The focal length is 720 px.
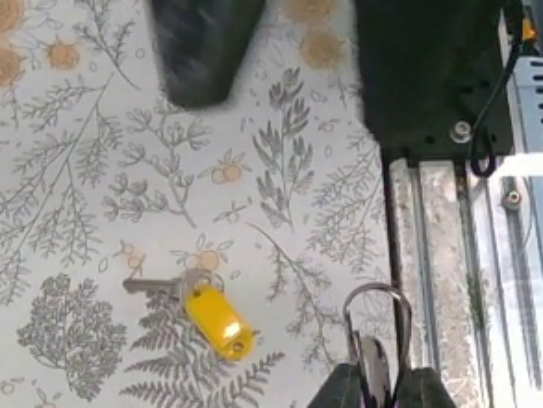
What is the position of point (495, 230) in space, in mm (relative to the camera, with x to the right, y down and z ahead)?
(139, 16, 437)

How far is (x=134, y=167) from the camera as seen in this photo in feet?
1.53

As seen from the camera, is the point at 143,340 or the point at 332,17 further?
the point at 332,17

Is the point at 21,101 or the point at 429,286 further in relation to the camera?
the point at 21,101

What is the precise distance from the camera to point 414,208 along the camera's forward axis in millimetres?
447

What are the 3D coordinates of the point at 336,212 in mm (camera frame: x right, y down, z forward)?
(40, 5, 448)

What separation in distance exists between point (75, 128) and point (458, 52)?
40.0cm

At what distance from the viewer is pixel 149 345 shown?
422mm

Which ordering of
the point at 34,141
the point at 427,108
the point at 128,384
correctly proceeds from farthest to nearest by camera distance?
1. the point at 34,141
2. the point at 128,384
3. the point at 427,108

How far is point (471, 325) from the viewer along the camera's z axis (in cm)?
41.6

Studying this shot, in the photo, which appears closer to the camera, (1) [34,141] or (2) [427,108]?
(2) [427,108]

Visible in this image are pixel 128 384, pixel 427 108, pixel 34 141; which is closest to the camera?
pixel 427 108

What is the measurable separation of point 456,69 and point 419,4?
11mm

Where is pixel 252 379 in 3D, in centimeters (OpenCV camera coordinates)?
(-1.1, 10.0, 41.1)

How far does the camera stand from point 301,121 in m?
0.47

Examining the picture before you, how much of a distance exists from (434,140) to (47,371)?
267 mm

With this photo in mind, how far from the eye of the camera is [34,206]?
459 mm

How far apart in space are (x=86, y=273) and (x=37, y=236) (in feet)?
0.12

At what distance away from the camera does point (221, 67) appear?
89mm

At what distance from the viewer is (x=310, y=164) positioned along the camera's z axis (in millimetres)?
461

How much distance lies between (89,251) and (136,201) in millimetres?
40

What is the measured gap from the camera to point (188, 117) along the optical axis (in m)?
0.48

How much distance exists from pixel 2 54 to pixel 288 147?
0.19 metres
